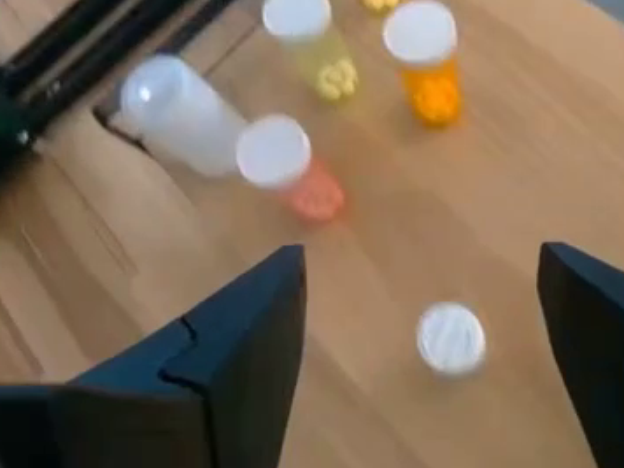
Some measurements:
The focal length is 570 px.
the small white-capped bottle at pixel (x=453, y=339) lateral displacement from the fingertips (centimetres; use signs: + is right) = 1
fingertip advance needed to reach the small white-capped bottle at pixel (x=453, y=339) (centimetres) = 4
